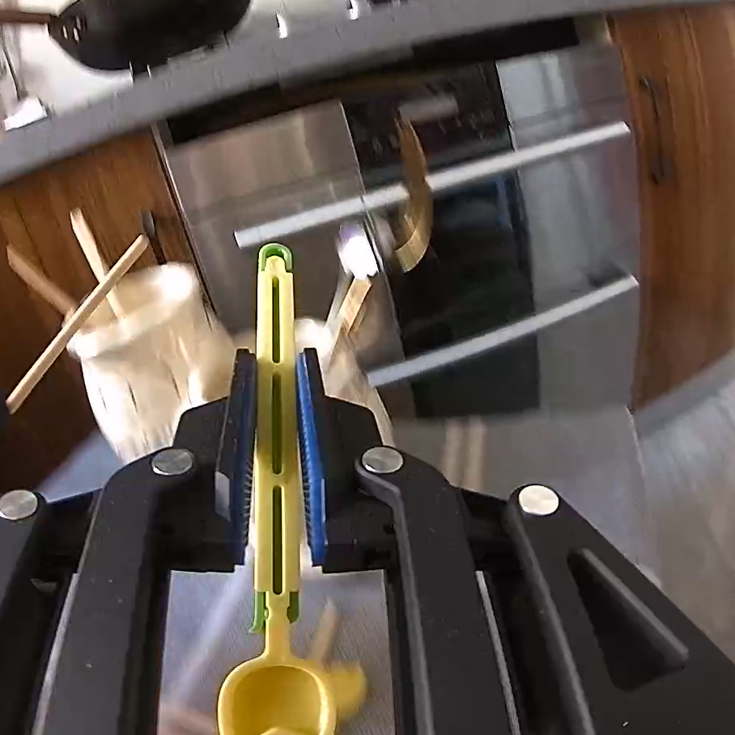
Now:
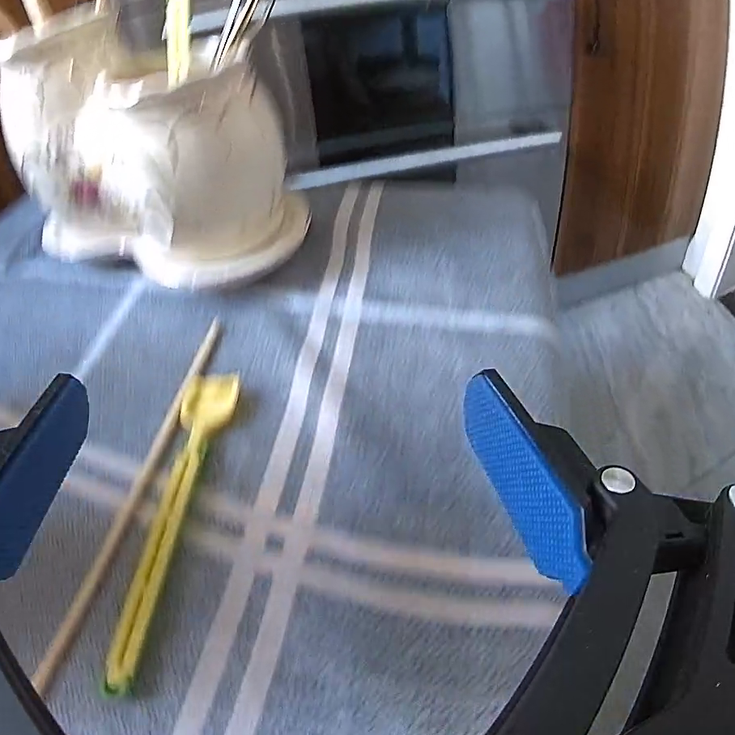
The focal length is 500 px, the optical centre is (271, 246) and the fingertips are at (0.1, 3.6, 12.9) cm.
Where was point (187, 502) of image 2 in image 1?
out of view
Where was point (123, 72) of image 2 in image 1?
[218, 365]
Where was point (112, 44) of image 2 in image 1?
[203, 330]
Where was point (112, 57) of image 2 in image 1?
[203, 346]
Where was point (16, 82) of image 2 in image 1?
[103, 379]
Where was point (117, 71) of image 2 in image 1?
[211, 366]
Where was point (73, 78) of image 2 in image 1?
[163, 373]
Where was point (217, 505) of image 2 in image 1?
out of view
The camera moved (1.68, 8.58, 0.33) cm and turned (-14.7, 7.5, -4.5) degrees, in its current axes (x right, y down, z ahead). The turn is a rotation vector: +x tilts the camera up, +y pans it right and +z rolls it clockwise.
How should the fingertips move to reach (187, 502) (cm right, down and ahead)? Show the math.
Same point in image 1: out of view, so can't triangulate
Depth ≈ 16.4 cm
Right of the camera ≈ -3.1 cm
Down from the camera ≈ 9.4 cm
Offset = (right, down, depth) - fingertips = (-3.1, 9.4, 16.4) - (0.1, 3.6, 12.9) = (-3.2, 5.8, 3.5) cm
Is that point where the fingertips would close? no
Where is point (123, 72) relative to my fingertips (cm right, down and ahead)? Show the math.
Same point in image 1: (218, 365)
Lens distortion: too large to triangulate
Depth ≈ 24.8 cm
Right of the camera ≈ -7.9 cm
Down from the camera ≈ -9.3 cm
Offset = (right, down, depth) - fingertips = (-7.9, -9.3, 24.8) - (0.1, 3.6, 12.9) = (-8.0, -12.9, 11.9) cm
Is that point where the fingertips would close? no
